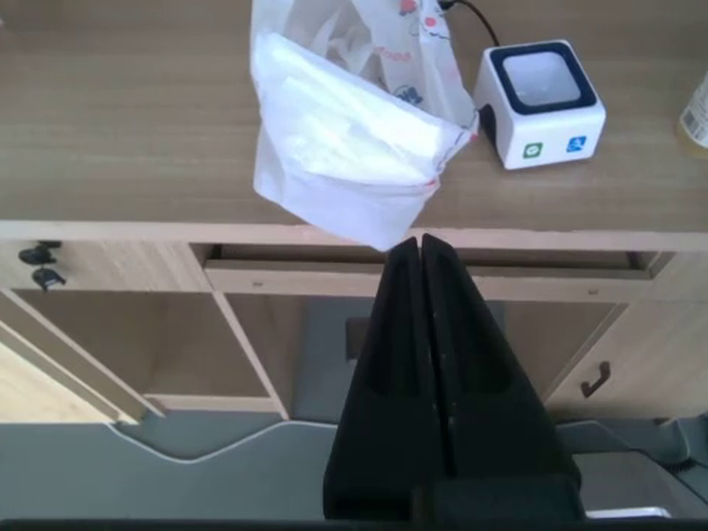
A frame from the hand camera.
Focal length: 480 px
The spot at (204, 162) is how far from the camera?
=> 50.4 cm
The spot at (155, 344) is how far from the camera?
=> 102.5 cm
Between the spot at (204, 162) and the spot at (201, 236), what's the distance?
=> 8.9 cm
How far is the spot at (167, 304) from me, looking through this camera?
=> 108.4 cm
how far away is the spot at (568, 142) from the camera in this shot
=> 47.1 cm
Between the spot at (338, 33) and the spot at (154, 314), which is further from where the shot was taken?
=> the spot at (154, 314)
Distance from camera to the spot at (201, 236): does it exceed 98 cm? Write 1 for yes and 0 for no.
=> 0
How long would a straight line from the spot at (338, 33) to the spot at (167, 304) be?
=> 75.3 cm
